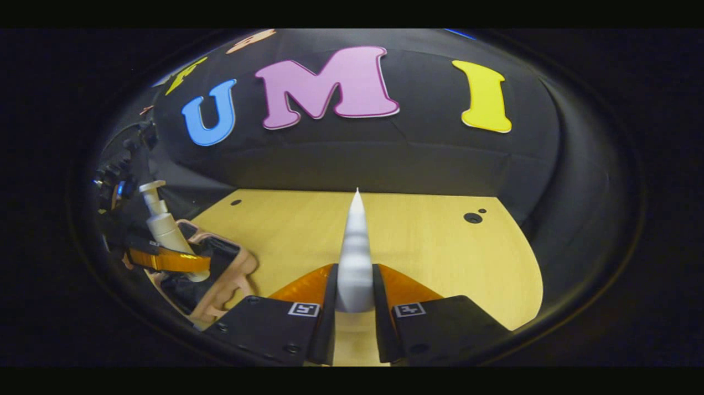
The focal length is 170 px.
How far does the camera sit from the surface at (444, 120)? Use a full sentence. -> The z-distance from the camera to the surface at (444, 120) is 32.7 centimeters.
The surface at (460, 221) and the surface at (482, 175): distance? Use a full sentence. -> The actual distance between the surface at (460, 221) and the surface at (482, 175) is close to 21.4 centimeters.
Estimate depth: the surface at (413, 140). Use a full sentence. -> Seen from the camera, the surface at (413, 140) lies at a depth of 39.5 centimeters.
what depth is the surface at (460, 221) at
Use a full sentence. -> Measured from the camera, the surface at (460, 221) is 33.0 centimeters away.
Please identify which of the surface at (397, 209) and the surface at (237, 189) is nearest the camera. Use a full sentence. -> Of the surface at (397, 209) and the surface at (237, 189), the camera is closer to the surface at (397, 209).
Q: distance between the surface at (397, 209) and the surface at (413, 140)? Use a full sentence. -> Going straight from the surface at (397, 209) to the surface at (413, 140) covers 21.1 centimeters.
